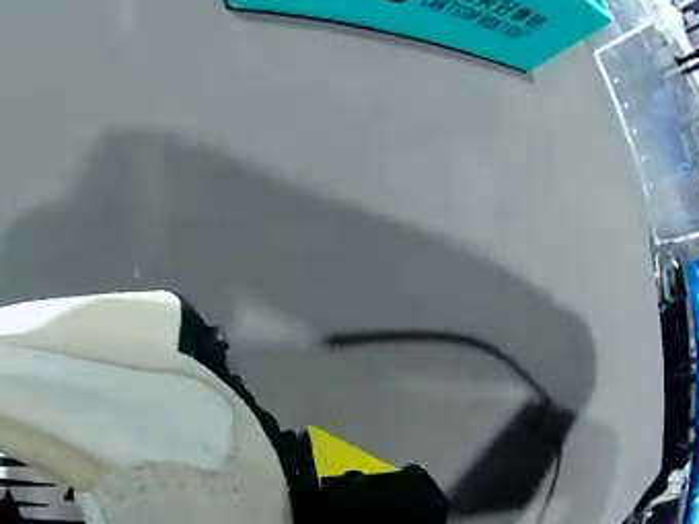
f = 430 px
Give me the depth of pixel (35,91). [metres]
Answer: 0.204m
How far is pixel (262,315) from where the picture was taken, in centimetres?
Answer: 25.3cm
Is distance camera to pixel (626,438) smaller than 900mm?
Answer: Yes
